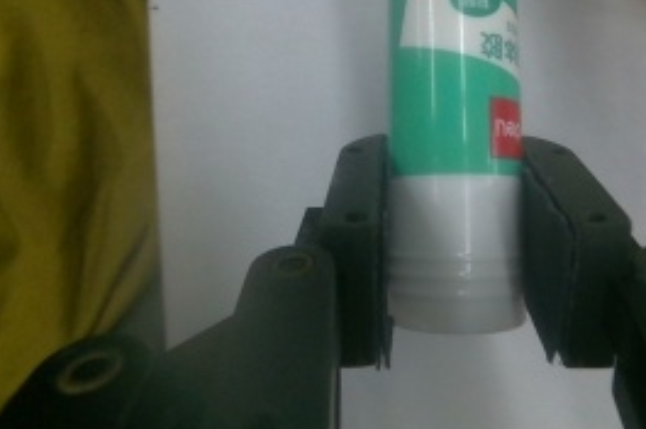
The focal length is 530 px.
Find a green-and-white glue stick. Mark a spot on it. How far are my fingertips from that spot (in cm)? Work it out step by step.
Where the fingertips would meet: pixel (445, 176), depth ≈ 11.2 cm
Green-and-white glue stick: pixel (457, 147), depth ≈ 7.6 cm
Forward = object depth - fingertip depth = 7.6 - 11.2 = -3.6 cm
Right of the fingertips ≈ -0.1 cm
Down from the fingertips ≈ -0.6 cm
Distance = sqrt(forward^2 + right^2 + down^2) = sqrt((-3.6)^2 + (-0.1)^2 + (-0.6)^2) = 3.7 cm
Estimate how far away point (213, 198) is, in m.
0.16
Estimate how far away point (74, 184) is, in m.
0.23
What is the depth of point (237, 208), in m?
0.16
